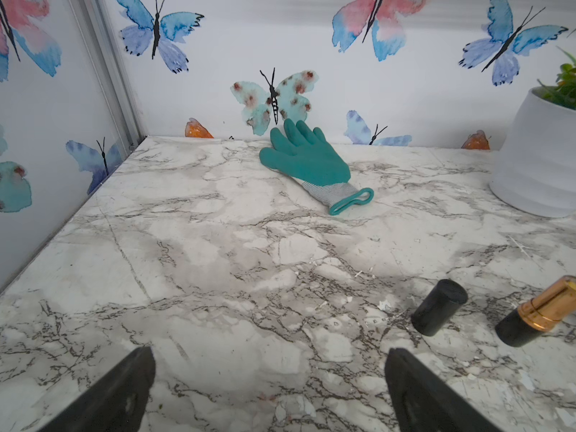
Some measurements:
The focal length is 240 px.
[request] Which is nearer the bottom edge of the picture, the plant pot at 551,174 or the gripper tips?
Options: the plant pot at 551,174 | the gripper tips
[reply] the gripper tips
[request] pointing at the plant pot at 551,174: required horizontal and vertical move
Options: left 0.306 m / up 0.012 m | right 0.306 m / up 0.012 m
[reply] right 0.306 m / up 0.012 m
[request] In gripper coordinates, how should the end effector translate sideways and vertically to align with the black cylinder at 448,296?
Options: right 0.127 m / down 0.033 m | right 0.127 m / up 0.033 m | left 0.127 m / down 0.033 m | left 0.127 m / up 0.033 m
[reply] right 0.127 m / down 0.033 m
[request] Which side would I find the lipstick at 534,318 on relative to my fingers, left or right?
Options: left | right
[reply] right
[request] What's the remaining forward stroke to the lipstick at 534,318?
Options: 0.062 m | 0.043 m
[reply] 0.062 m
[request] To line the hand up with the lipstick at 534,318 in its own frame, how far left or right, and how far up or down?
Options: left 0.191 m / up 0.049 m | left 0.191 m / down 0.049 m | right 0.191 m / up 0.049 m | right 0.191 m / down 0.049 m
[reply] right 0.191 m / down 0.049 m
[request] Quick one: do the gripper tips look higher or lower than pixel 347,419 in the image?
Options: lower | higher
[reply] higher
